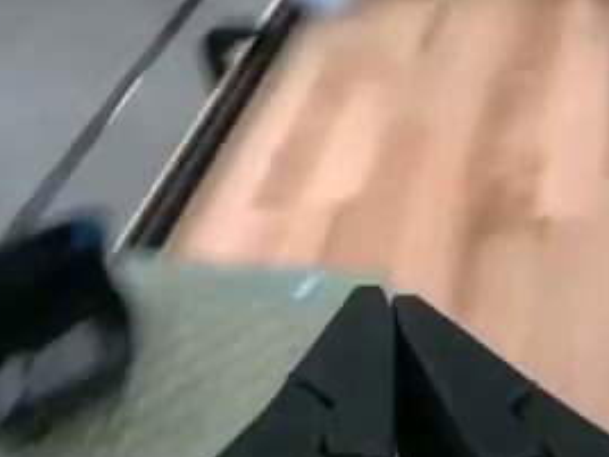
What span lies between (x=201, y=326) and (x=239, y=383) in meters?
0.04

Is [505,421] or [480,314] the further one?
[480,314]

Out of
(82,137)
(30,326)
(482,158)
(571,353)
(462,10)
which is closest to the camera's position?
(30,326)

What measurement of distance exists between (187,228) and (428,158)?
19.7 cm

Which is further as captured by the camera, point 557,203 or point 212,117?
point 212,117

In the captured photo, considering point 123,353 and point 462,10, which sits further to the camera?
point 462,10

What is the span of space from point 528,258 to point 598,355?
8.4 cm

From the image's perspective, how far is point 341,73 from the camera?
2.217 feet

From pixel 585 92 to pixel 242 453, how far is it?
1.918 feet

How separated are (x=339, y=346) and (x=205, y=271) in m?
0.25

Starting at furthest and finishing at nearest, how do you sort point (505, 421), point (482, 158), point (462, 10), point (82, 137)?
point (82, 137), point (462, 10), point (482, 158), point (505, 421)

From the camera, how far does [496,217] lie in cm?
51.5

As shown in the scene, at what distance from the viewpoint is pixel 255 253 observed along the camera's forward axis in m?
0.55

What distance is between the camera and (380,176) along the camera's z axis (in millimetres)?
572

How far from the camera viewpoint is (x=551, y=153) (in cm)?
54.4

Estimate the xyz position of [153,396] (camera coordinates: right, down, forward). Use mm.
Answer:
(-58, 65, 292)

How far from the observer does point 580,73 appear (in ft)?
1.97

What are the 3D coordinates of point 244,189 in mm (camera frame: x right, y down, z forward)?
(-48, -32, 598)

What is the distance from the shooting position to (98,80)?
8.174ft

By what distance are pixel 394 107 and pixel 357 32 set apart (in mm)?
130

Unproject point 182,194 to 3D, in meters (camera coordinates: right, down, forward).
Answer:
(-0.098, -0.028, 0.600)

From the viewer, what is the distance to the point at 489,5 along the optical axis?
2.287ft

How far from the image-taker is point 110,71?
2508 millimetres
